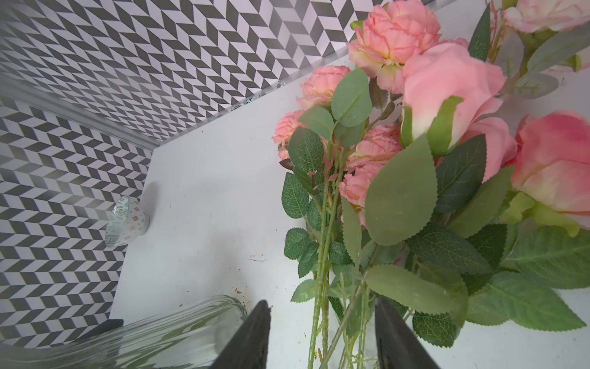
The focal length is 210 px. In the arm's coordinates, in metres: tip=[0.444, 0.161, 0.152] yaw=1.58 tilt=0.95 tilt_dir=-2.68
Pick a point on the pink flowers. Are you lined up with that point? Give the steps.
Pink flowers: at (447, 83)
Spot straight below the gripper: (367, 292)
Error right in the picture ~ 0.075 m
Error up in the picture ~ 0.113 m
Picture right, in the arm's axes = (cos(yaw), sin(yaw)) = (cos(1.58), sin(1.58)) = (-0.009, 1.000)
Picture up, in the arm's axes = (-sin(yaw), cos(yaw)) = (-1.000, -0.009)
Move = error right * picture right + error up * picture up = 0.075 * (-0.009, 1.000) + 0.113 * (-1.000, -0.009) = (-0.114, 0.074) m
New position = tip + move = (0.444, 0.161) + (-0.114, 0.074) = (0.330, 0.235) m
Length of the move = sqrt((-0.114)**2 + 0.074**2) = 0.136 m
Lined up (within 0.02 m)? 0.136 >= 0.02, so no
